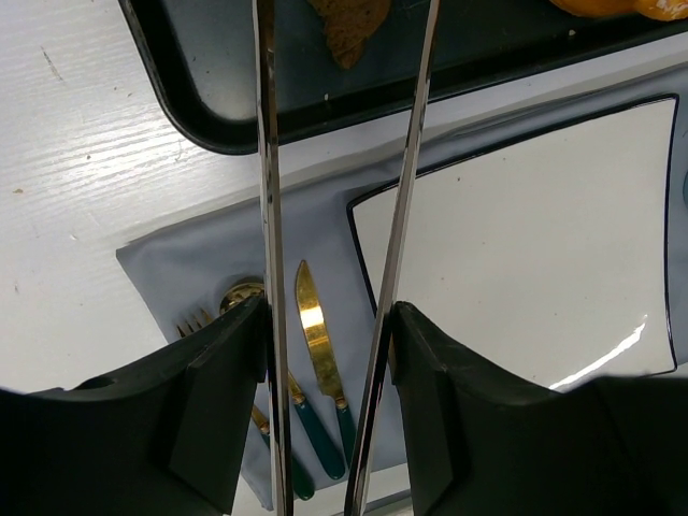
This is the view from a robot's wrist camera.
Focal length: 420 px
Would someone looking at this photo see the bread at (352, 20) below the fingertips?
no
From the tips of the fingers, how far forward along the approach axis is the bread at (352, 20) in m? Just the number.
0.146
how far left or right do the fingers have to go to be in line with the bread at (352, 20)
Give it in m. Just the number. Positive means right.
0.009
